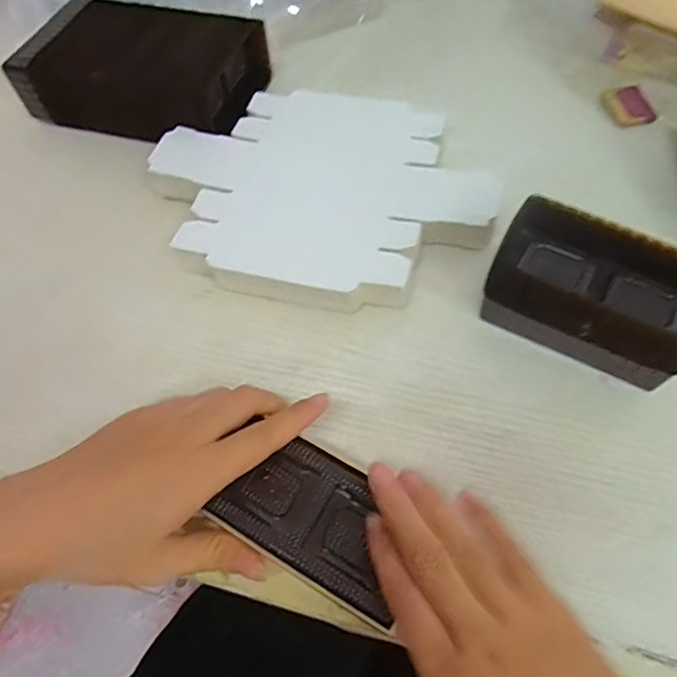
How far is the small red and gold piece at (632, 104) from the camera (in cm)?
42.5
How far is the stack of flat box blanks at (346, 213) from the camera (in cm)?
37.9
